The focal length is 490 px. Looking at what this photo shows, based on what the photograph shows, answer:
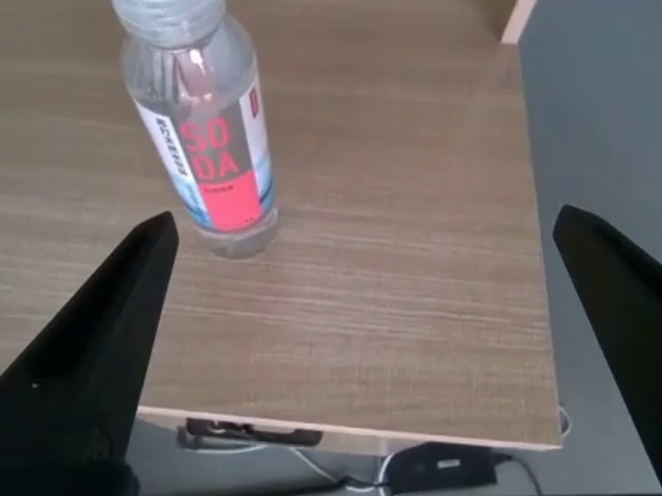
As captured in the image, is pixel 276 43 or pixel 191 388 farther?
pixel 276 43

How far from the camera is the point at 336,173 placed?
0.362 m

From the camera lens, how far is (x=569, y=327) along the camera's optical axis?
43.09 inches

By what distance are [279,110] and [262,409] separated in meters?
0.228

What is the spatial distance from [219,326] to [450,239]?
6.65 inches

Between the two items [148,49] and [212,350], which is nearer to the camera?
[148,49]

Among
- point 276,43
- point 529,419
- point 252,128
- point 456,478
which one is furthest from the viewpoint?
point 456,478

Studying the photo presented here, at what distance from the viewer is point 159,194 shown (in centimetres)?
34.9

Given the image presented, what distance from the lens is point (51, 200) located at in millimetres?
343

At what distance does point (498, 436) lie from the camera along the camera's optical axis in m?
0.287

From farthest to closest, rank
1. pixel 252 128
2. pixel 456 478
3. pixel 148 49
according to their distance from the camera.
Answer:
pixel 456 478 > pixel 252 128 > pixel 148 49

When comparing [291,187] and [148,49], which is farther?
[291,187]

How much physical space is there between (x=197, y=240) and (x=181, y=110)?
0.521 ft

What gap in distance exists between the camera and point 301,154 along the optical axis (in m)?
0.368

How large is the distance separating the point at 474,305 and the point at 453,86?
0.191 meters

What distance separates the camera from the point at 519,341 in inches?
12.32

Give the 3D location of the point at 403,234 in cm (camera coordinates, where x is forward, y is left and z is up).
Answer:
(34.2, -5.1, 0.9)

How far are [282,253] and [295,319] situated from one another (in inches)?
1.86

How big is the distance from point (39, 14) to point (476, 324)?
17.66 inches

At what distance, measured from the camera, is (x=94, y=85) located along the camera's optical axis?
0.390 meters

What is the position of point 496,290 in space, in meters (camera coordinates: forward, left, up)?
(0.327, -0.111, -0.029)

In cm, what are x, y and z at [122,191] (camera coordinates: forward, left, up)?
(34.8, 15.1, 4.1)

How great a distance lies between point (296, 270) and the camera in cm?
32.8
